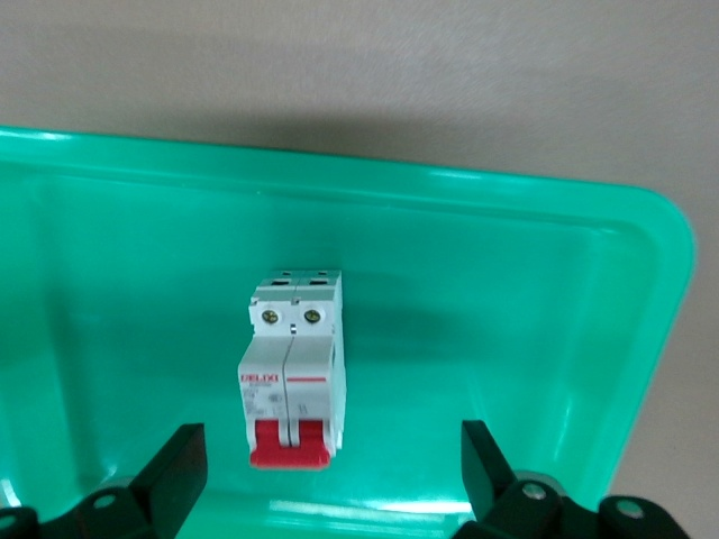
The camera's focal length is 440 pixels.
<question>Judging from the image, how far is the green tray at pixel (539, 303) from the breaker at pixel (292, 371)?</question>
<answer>approx. 13.0 cm</answer>
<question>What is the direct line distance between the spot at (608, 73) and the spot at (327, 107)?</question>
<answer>approx. 12.0 cm</answer>
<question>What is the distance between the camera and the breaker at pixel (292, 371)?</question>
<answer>approx. 16.5 cm</answer>
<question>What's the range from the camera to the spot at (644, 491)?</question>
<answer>approx. 26.1 cm</answer>
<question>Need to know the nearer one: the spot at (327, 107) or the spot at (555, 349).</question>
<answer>the spot at (327, 107)</answer>
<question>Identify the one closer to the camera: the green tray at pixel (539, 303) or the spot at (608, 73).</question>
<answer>the spot at (608, 73)</answer>
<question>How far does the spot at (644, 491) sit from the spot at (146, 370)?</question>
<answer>approx. 30.3 cm</answer>
